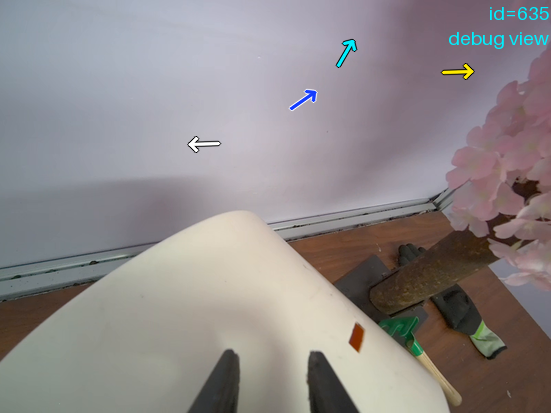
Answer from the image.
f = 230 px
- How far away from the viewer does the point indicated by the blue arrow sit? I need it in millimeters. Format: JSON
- {"result_mm": 264}
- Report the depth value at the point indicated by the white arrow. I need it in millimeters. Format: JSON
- {"result_mm": 256}
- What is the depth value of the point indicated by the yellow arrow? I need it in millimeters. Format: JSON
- {"result_mm": 332}
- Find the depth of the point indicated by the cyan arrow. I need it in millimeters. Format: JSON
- {"result_mm": 237}
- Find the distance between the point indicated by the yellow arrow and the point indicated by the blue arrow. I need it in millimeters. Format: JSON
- {"result_mm": 235}
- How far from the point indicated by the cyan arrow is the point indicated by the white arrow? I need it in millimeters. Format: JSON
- {"result_mm": 188}
